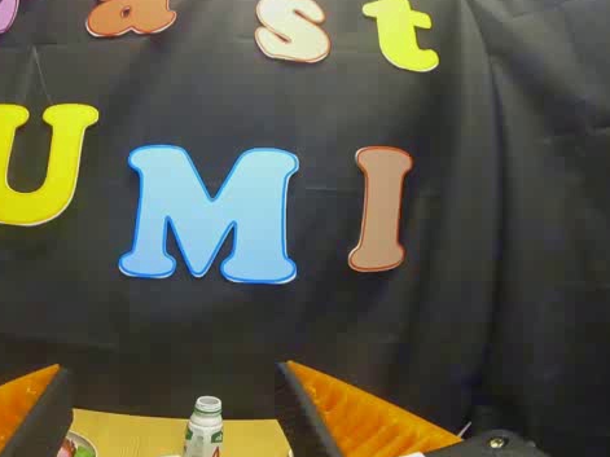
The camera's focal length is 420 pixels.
the spot at [3, 122] z-depth: 50 cm
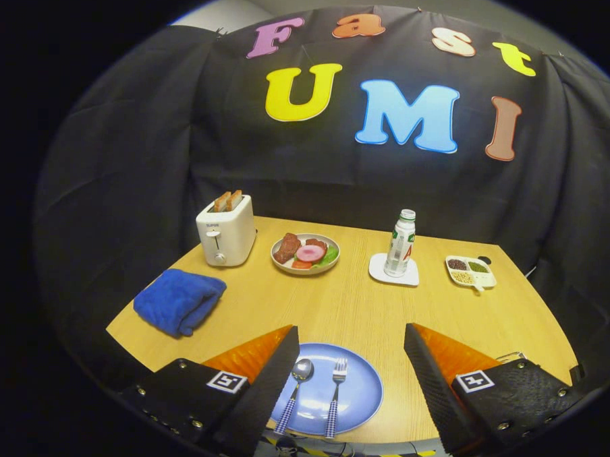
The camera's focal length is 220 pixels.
the spot at [375, 352] z-depth: 30 cm
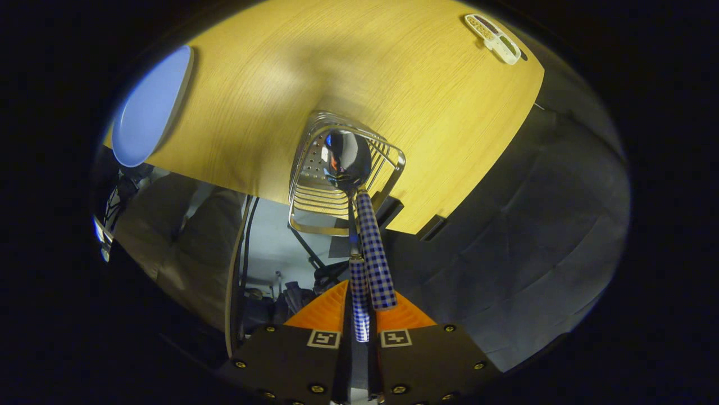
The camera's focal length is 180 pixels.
the spot at [272, 135] z-depth: 18 cm
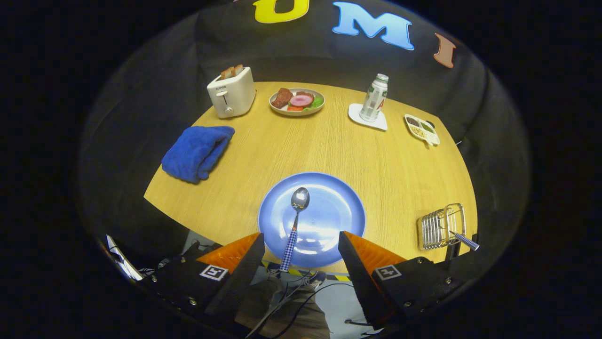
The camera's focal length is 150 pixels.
the spot at [279, 100] z-depth: 46 cm
